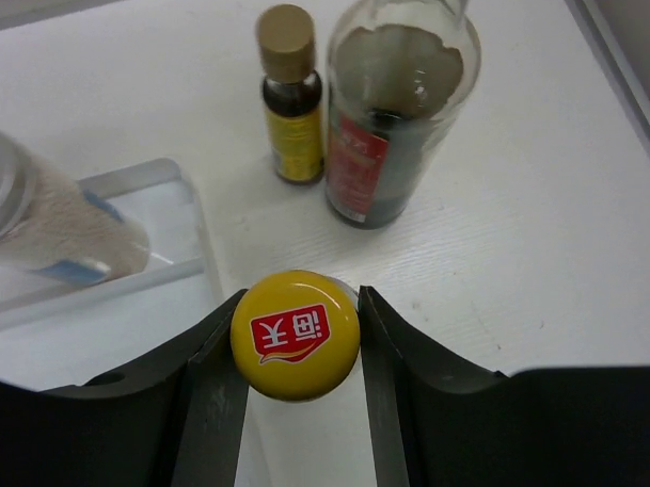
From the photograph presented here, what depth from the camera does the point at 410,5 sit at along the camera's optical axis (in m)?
0.14

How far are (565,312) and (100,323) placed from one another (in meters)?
0.35

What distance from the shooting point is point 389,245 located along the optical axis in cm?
32.9

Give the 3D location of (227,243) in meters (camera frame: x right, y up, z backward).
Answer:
(-0.076, 0.000, -0.328)

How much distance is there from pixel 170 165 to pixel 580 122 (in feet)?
1.12

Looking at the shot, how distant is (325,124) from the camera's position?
31.3cm

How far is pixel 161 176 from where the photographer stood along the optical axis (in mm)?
329

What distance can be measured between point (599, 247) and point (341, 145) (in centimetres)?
24.4

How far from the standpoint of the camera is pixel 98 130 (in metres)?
0.35

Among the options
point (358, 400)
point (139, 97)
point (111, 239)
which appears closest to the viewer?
point (111, 239)

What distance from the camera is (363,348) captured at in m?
0.11

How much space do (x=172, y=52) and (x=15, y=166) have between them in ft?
0.77

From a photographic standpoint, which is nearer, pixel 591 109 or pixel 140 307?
pixel 140 307

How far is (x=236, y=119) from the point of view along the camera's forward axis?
0.36 metres

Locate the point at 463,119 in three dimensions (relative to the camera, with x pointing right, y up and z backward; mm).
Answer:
(118, 105, -357)

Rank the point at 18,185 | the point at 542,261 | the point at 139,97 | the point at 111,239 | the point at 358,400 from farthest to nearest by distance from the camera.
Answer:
the point at 139,97 → the point at 542,261 → the point at 358,400 → the point at 111,239 → the point at 18,185

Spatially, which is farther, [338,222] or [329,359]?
[338,222]

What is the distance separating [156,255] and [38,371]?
0.384 ft

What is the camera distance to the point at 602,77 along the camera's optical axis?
36.9 centimetres

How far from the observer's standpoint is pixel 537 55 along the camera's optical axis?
0.37m

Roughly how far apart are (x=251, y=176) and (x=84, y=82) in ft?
0.58

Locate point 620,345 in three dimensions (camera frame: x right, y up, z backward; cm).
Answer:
(22.1, -7.6, -31.2)

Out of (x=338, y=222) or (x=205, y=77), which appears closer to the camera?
(x=338, y=222)
